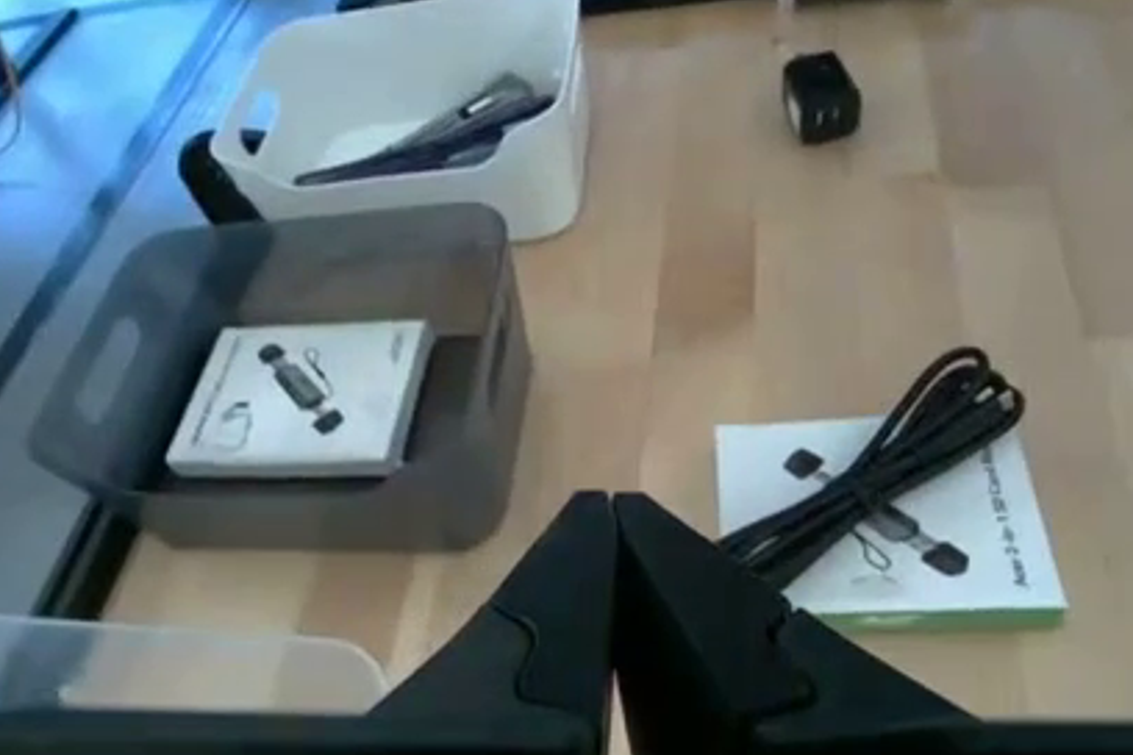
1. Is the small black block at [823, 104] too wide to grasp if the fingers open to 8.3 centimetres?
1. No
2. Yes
1
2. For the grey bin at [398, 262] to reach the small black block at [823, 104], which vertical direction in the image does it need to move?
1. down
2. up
2
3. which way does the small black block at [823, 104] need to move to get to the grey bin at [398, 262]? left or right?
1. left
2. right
1
